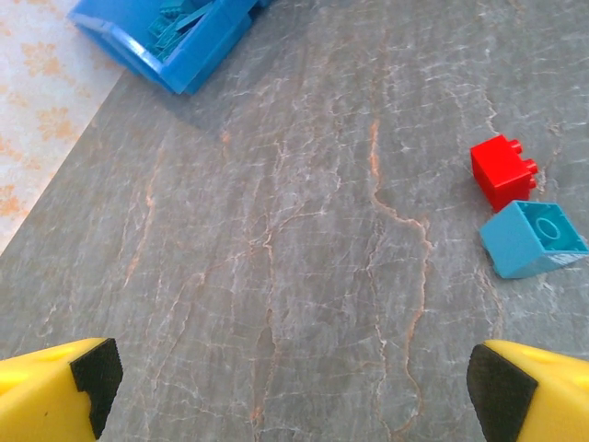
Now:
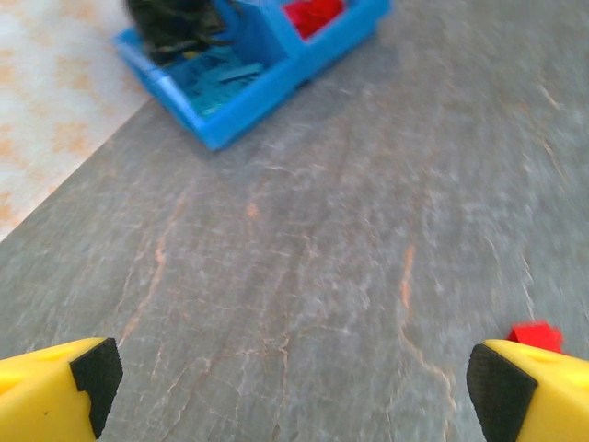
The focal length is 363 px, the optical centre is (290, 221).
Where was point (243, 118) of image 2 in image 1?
[202, 54]
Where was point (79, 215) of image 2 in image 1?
[77, 189]
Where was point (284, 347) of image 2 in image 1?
[268, 242]
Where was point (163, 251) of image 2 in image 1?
[152, 196]
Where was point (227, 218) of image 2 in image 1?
[204, 150]
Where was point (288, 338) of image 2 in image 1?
[270, 234]
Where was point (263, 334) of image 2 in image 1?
[248, 237]
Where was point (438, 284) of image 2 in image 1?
[404, 145]
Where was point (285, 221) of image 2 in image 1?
[256, 136]
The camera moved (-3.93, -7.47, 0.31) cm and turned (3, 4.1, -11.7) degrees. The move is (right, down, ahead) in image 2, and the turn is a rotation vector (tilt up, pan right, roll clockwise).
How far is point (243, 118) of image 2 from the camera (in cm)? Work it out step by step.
In image 1: (202, 54)
Lens distortion: small
With the camera's turn undone = (202, 54) rotated by (-3, -4.1, 11.7) degrees = (210, 57)
Disparity in y = 57 - 118 = -61 px
Pixels from centre = 57 - 221 = -164 px
Depth = (focal length * move down - pixels from centre * move ahead) / disparity = (363 * (-7.47) - (-164) * 0.31) / (-61) = (-2711.61 - (-50.84)) / (-61) = -2660.77 / (-61) = 43.6 cm
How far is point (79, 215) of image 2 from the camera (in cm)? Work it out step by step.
In image 1: (77, 189)
Lens distortion: small
With the camera's turn undone = (77, 189) rotated by (-3, -4.1, 11.7) degrees = (52, 160)
Disparity in y = 160 - 215 = -55 px
Pixels from centre = 160 - 221 = -61 px
Depth = (focal length * move down - pixels from centre * move ahead) / disparity = (363 * (-7.47) - (-61) * 0.31) / (-55) = (-2711.61 - (-18.91)) / (-55) = -2692.7 / (-55) = 49.0 cm
